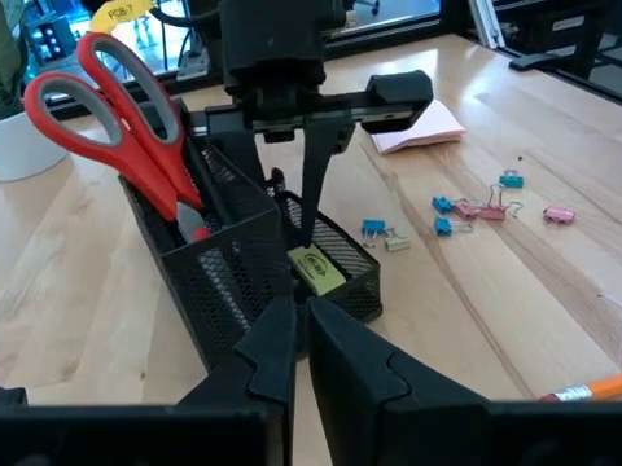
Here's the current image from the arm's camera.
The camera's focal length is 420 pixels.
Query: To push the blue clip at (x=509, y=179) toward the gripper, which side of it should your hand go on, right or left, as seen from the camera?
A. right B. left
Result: A
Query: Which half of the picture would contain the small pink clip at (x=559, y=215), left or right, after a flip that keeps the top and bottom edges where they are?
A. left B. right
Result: A
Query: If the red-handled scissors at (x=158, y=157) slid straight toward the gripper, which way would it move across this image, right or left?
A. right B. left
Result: A
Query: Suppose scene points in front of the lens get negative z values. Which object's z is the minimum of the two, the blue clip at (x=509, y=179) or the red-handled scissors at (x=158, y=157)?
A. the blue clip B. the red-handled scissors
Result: A
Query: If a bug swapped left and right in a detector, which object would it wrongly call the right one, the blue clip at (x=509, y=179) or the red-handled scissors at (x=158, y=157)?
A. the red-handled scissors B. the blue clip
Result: A
